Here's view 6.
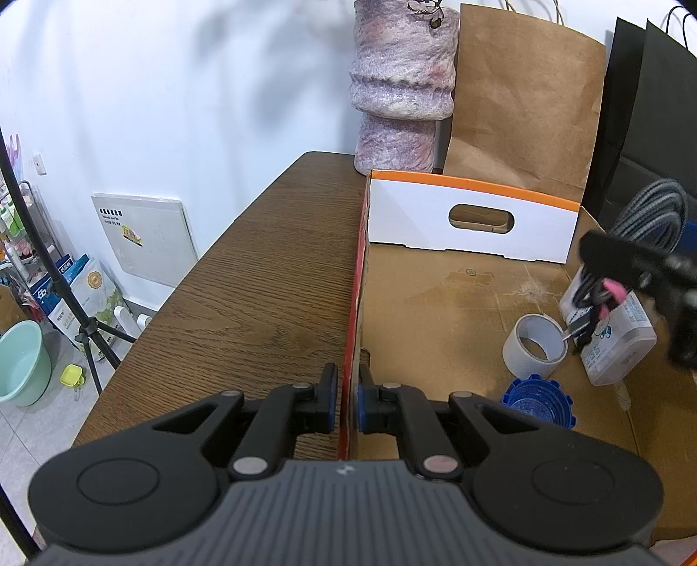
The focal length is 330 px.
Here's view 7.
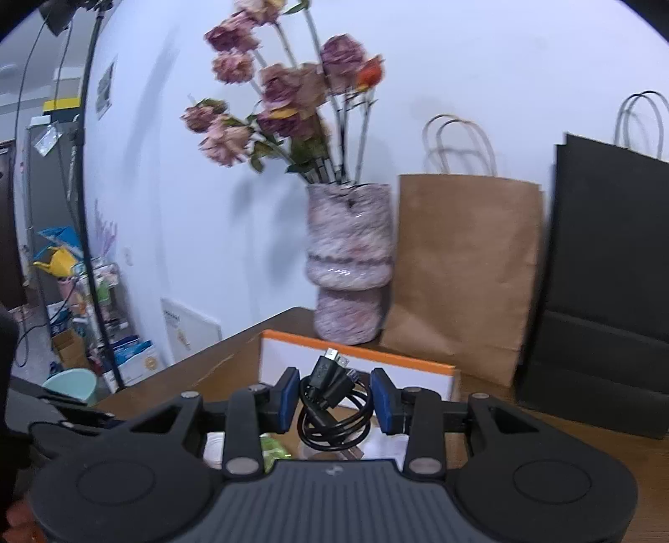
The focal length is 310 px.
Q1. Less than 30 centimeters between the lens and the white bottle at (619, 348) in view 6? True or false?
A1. True.

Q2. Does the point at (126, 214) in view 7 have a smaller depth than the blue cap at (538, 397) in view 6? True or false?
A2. False.

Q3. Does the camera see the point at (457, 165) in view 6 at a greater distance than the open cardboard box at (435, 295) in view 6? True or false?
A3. True.

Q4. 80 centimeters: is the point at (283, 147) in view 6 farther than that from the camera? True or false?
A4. False.

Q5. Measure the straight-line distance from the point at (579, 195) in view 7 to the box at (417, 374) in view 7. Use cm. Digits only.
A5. 26.6

